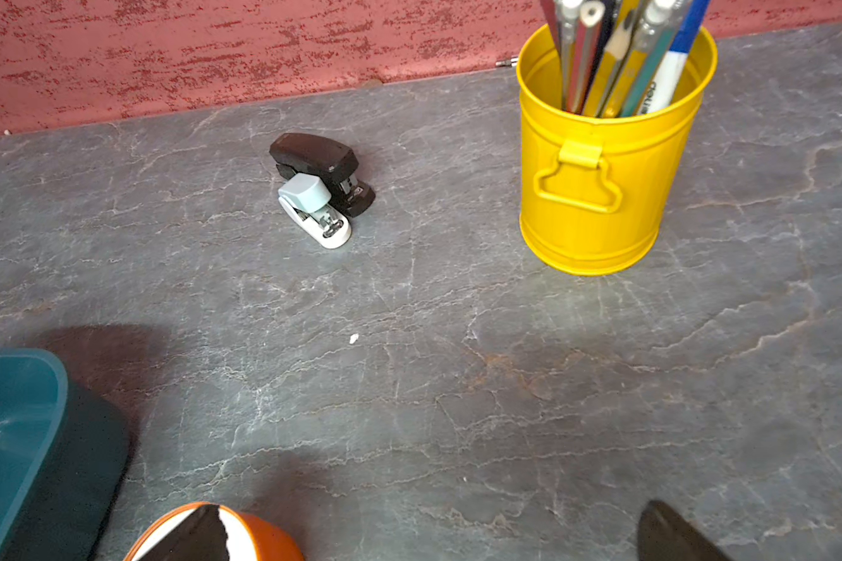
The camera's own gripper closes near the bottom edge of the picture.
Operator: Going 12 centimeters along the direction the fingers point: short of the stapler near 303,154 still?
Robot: Yes
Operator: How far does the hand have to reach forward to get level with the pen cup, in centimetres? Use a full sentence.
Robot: The forward offset of the pen cup from the gripper's fingertips along the gripper's pointing direction is 14.4 centimeters.
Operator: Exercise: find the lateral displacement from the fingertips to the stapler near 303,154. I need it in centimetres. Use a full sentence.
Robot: Measured sideways from the fingers, the position of the stapler near 303,154 is 9.9 centimeters to the left.
